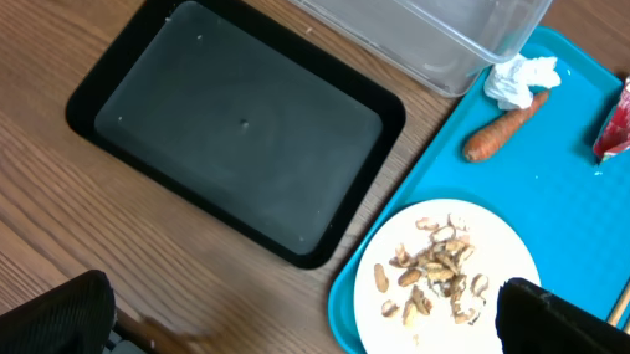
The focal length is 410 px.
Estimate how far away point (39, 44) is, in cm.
38.8
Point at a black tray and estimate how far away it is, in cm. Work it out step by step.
Position in the image: (213, 99)
Endpoints: (115, 40), (364, 190)
Size in pixels = sqrt((364 - 115)**2 + (190 - 40)**2) = 291 px
Actual size ~ 27.5 cm
Depth = focal length * actual size / size in pixels = 410 * 27.5 / 291 = 38.7 cm
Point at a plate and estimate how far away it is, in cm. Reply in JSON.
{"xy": [467, 344], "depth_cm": 38.3}
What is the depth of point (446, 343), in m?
0.382
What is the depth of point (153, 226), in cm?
37.3
